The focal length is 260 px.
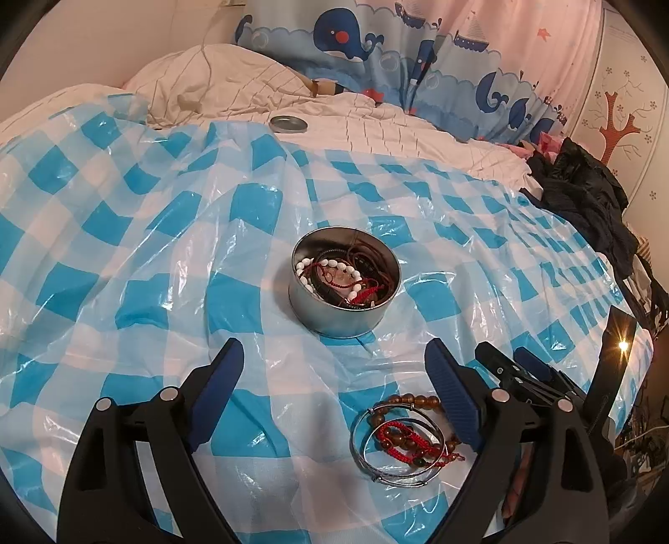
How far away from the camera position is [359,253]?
0.882 ft

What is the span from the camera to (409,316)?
0.25 m

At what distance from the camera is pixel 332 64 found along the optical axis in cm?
78.3

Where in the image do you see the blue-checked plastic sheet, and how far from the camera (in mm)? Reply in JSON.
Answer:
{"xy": [126, 260], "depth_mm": 191}

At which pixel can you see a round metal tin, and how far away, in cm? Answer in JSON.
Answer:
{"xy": [345, 289], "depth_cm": 25.2}

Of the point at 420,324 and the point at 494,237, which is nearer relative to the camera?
the point at 420,324

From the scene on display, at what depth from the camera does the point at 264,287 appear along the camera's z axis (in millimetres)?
234

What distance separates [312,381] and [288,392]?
0.02 metres

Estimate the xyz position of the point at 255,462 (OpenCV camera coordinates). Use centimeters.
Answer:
(-4.8, 11.7, 12.2)

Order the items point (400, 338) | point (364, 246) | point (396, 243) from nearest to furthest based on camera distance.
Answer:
point (400, 338)
point (364, 246)
point (396, 243)

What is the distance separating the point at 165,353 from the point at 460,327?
0.942 ft

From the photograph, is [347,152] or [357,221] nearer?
[357,221]

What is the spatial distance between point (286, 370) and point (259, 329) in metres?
0.04

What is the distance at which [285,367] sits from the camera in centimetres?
18.9

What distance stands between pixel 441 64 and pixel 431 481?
3.946 feet

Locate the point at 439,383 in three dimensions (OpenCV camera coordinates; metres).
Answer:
(0.045, 0.047, 0.095)

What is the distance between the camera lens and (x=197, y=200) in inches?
9.64

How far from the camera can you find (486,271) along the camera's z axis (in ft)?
1.04

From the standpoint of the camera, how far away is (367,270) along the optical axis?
266mm

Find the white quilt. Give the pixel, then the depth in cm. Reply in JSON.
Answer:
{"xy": [376, 126], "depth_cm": 69.7}
